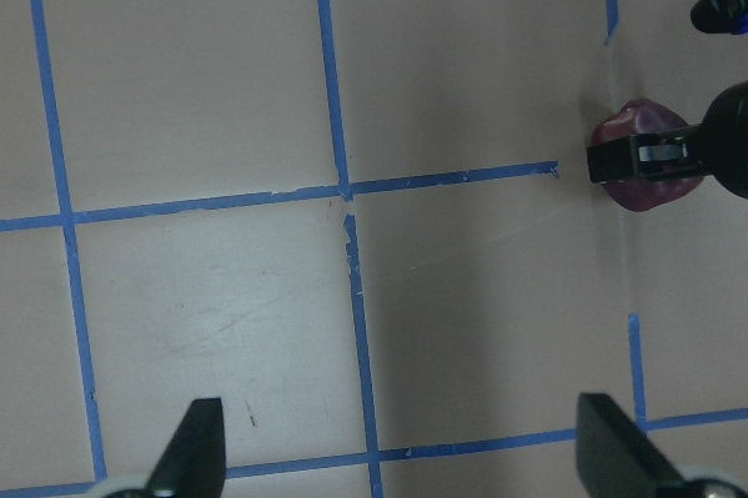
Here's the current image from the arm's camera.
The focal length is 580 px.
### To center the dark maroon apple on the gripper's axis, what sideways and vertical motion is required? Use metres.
0.209 meters to the right / 0.089 meters up

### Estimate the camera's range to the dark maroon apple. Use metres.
Approximately 0.448 meters

